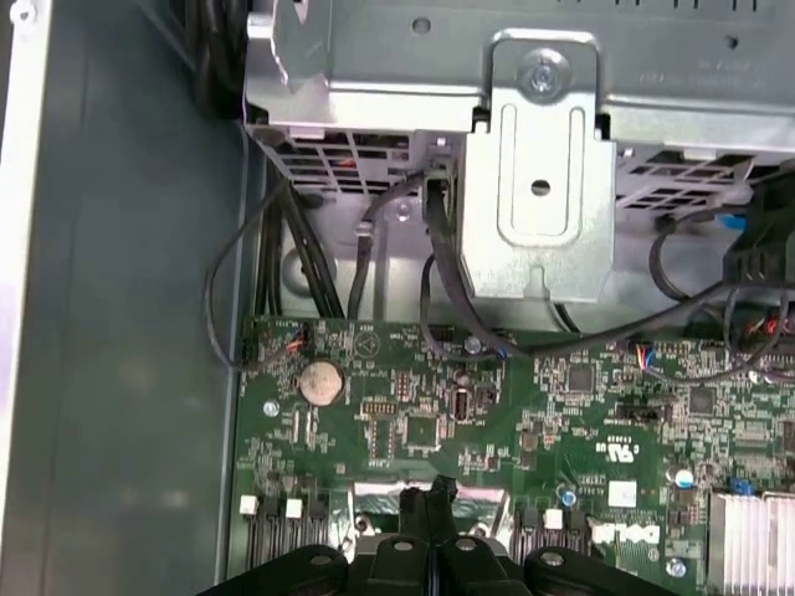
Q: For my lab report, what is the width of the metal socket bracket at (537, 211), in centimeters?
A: 4.7 cm
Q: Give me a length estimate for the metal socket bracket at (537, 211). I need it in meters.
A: 0.088 m
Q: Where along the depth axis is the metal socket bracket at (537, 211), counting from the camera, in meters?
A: 0.157 m
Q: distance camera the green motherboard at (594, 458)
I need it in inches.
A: 9.2 in
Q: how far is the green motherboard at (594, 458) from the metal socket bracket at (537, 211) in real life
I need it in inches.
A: 5.5 in
